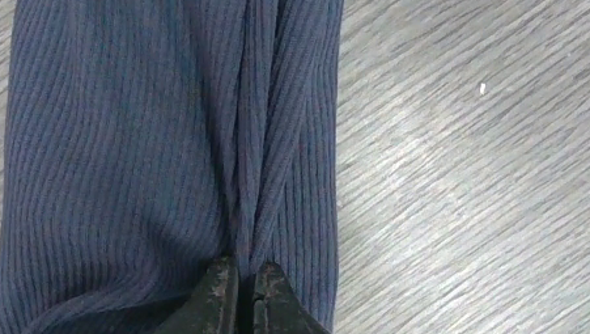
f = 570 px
### distance camera the navy underwear at pixel (143,114)
Give it in inches.
5.6

### What's the depth to the spot at pixel (160,248)? Give it in inches.
5.6

### What is the depth value of the spot at pixel (236,218)? Give it in inches.
5.6

### Please verify whether the lens is less than 2.9 in from the spot at pixel (569,91).
no

### What is the depth value of the spot at pixel (450,111)? Give it in inches.
6.1

### Depth estimate for the spot at pixel (339,24), please. Give it in inches.
5.8

### How far away does the spot at pixel (517,104) sit from the point where this was shot? Give it in inches.
6.2

